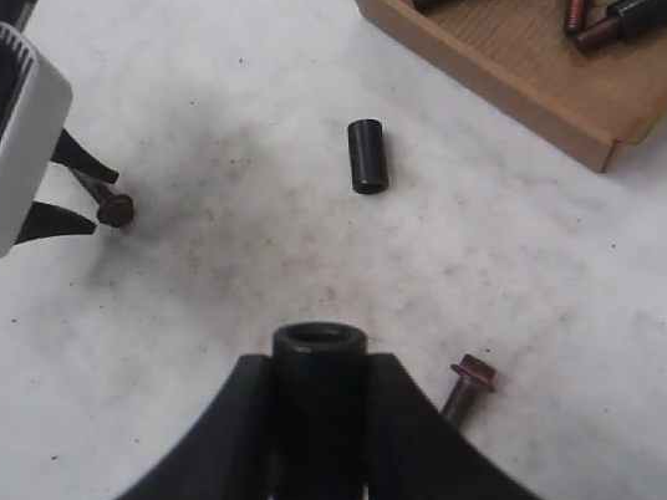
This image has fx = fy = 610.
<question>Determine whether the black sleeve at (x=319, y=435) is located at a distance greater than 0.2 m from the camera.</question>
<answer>No</answer>
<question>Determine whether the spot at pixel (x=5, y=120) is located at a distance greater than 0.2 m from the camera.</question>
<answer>No</answer>
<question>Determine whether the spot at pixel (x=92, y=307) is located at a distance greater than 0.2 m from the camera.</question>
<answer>Yes</answer>
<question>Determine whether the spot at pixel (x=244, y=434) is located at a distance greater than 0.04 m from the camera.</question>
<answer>Yes</answer>
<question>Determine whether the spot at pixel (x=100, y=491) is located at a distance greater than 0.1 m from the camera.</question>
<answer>Yes</answer>
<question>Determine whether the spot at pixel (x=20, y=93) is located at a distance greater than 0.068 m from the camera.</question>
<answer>Yes</answer>
